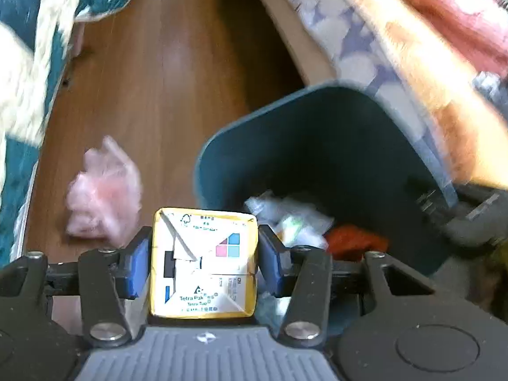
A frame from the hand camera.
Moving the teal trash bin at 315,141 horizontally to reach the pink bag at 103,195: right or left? left
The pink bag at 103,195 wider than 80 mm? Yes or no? Yes.
